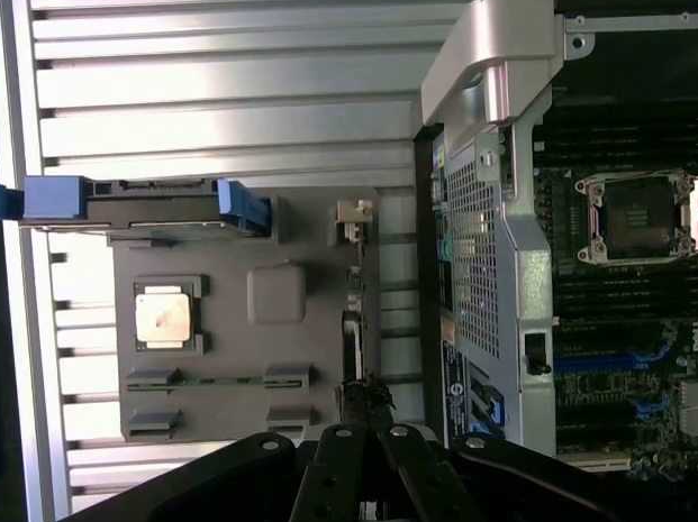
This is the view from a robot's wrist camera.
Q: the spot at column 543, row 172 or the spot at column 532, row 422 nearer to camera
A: The closer one is the spot at column 532, row 422.
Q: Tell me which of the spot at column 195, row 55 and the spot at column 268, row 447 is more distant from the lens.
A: That would be the spot at column 195, row 55.
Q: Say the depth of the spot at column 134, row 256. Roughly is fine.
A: Roughly 36 cm.
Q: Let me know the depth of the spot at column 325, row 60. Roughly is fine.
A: Somewhere near 37 cm.
